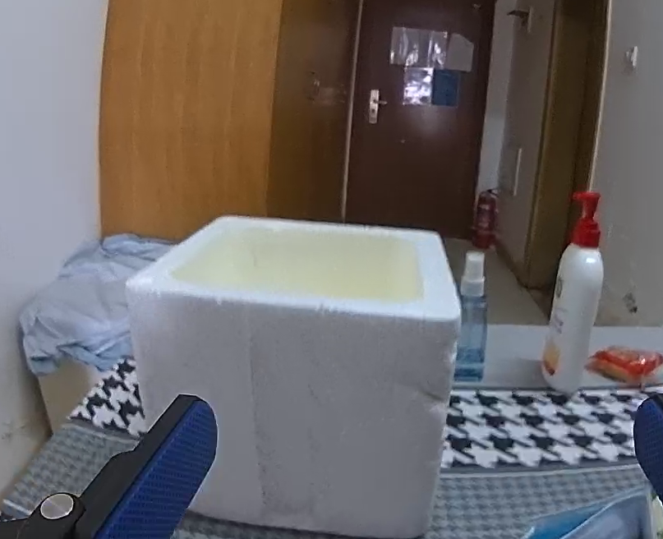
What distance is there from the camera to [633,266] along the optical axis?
1590 millimetres

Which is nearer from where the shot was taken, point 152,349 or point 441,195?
point 152,349

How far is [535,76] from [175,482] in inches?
131.28

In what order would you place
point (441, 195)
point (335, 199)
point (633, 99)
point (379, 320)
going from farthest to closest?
point (441, 195) → point (335, 199) → point (633, 99) → point (379, 320)

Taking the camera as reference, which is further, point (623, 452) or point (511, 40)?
point (511, 40)

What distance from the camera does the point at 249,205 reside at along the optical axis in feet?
4.924

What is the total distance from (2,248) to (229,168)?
27.85 inches

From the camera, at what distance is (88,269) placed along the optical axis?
1382 millimetres

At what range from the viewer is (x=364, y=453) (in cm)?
26.9

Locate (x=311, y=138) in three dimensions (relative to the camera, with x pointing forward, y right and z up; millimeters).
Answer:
(2177, -96, 571)

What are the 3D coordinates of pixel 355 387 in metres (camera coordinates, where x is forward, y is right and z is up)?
(0.255, 0.011, -0.060)

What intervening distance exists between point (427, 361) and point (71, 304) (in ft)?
3.921

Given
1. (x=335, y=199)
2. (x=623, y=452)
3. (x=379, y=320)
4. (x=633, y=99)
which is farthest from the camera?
(x=335, y=199)

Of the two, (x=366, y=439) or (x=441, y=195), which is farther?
(x=441, y=195)

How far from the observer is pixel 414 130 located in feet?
12.403

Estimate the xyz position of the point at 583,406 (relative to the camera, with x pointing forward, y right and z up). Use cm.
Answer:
(43.3, 23.9, -13.6)

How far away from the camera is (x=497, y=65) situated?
3.546 metres

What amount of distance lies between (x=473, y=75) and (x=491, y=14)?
1.720ft

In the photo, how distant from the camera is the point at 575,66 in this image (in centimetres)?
246.3

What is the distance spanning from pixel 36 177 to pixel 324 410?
127.6cm

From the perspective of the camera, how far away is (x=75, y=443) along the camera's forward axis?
0.362m

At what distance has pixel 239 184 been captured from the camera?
1.485m

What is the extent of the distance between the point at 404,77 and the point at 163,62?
8.691 feet
